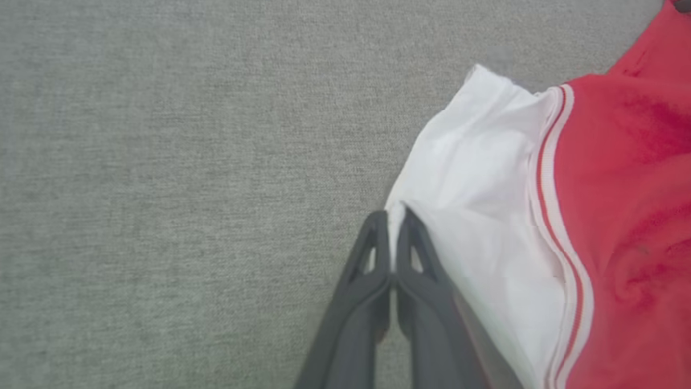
In the comparison between the spot at (x=553, y=344) and the spot at (x=419, y=115), the closer to the camera is the spot at (x=553, y=344).
Taking depth into account, the spot at (x=211, y=203) and the spot at (x=419, y=115) are 10.6 cm apart.
Measured point to point, the spot at (x=114, y=276) and the spot at (x=137, y=115) are 7.1 cm apart.
Seen from the camera, the spot at (x=211, y=203) lies at a depth of 17.2 cm.
